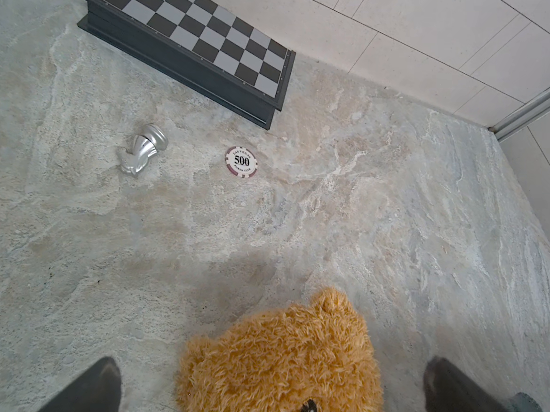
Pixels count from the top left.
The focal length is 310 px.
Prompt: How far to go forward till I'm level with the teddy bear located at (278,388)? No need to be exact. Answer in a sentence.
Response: Along the gripper's pointing direction, the teddy bear located at (278,388) lies ahead of the fingertips by 2 in.

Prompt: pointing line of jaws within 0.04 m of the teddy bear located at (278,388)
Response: nope

